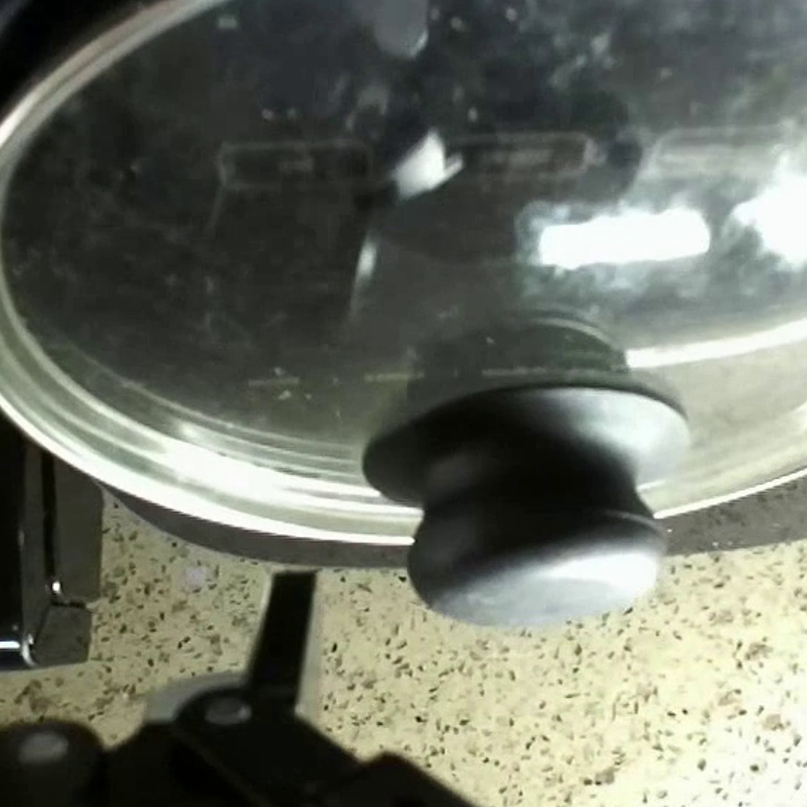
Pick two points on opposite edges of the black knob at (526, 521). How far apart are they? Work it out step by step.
Physical size ~ 3.9 cm
Edge pixels: (526, 387), (526, 625)
Apparent size = 625 - 387 = 238 px
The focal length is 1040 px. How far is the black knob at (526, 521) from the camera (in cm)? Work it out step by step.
Depth = focal length * physical size / apparent size = 1040 * 3.9 / 238 = 17.0 cm
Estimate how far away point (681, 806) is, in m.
0.363
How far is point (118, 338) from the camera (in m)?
0.177
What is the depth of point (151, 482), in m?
0.213
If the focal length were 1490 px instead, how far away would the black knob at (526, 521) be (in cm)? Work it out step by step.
Depth = focal length * physical size / apparent size = 1490 * 3.9 / 238 = 24.4 cm
